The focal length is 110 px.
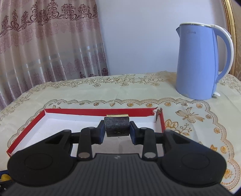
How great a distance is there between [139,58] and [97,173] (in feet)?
3.743

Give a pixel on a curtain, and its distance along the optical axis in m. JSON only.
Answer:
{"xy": [45, 45], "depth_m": 0.788}

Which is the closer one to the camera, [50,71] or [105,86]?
[105,86]

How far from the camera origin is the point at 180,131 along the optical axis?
7.80 inches

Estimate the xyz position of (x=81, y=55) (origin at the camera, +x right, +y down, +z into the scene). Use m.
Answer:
(-0.382, -0.427, 1.100)

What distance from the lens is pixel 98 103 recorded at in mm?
349

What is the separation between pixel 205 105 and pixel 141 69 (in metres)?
0.925

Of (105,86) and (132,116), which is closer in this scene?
(132,116)

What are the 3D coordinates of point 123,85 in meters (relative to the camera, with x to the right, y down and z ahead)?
(0.024, -0.038, 0.440)

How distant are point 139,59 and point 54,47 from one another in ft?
2.702

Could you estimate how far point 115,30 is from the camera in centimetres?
105.9

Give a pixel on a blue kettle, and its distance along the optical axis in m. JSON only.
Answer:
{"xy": [198, 63], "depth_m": 0.249}

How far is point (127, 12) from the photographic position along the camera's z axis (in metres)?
0.889

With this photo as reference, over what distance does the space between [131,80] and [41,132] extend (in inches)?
15.46

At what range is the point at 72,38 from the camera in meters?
0.953

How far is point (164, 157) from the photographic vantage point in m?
0.051

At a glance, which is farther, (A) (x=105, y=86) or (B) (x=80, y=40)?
(B) (x=80, y=40)

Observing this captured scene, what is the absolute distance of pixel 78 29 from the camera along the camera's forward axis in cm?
98.4

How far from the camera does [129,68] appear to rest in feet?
3.918
